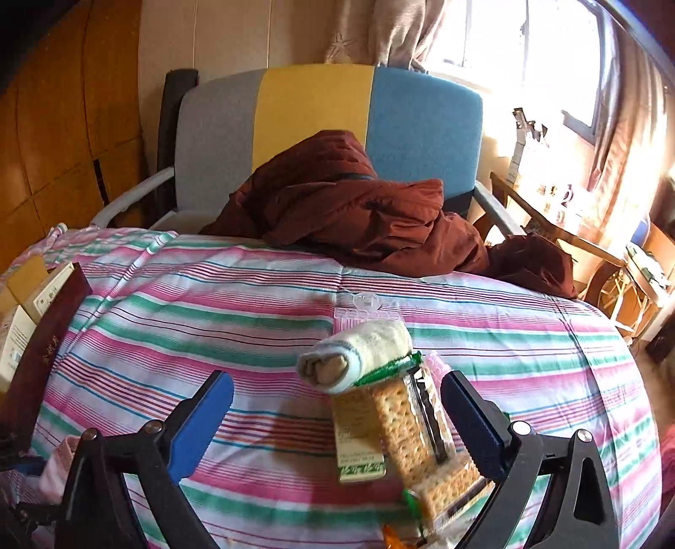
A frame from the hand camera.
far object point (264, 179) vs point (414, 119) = point (414, 119)
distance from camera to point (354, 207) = 10.3 inches
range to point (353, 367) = 5.8 inches
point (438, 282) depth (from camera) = 12.7 inches
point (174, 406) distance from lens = 7.1 inches
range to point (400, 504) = 5.5 inches
